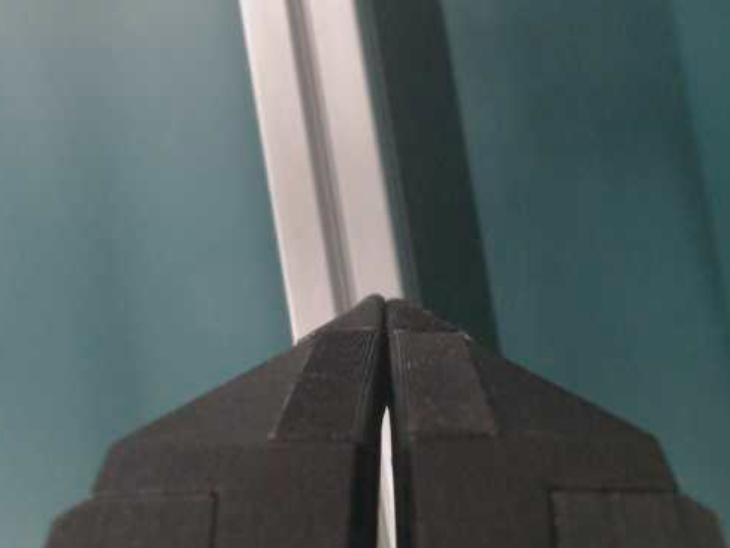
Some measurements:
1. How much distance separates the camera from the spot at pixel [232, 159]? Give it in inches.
11.8 inches.
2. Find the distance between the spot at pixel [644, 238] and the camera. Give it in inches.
11.0 inches.
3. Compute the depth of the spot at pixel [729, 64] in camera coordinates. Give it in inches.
10.8 inches.
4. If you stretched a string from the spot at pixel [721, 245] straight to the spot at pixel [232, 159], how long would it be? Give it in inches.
5.8 inches.
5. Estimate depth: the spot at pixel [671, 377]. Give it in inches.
10.9 inches.
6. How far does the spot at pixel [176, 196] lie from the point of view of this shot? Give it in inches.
11.8 inches.
